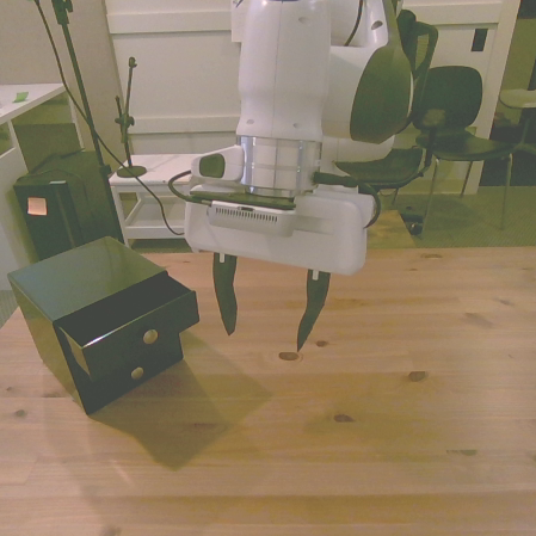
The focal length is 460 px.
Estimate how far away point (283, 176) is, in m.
0.435
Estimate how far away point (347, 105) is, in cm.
48.1
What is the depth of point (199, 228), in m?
0.508
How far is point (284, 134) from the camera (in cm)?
42.3
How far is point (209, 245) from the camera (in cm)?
51.0
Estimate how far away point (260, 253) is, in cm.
48.8
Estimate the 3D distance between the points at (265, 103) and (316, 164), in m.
0.075
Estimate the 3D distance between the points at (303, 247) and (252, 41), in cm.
19.4
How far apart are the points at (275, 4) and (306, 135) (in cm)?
11.1
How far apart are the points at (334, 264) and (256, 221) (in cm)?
9.4
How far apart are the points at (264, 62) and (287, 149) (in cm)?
7.7
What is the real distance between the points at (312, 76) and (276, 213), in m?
0.130
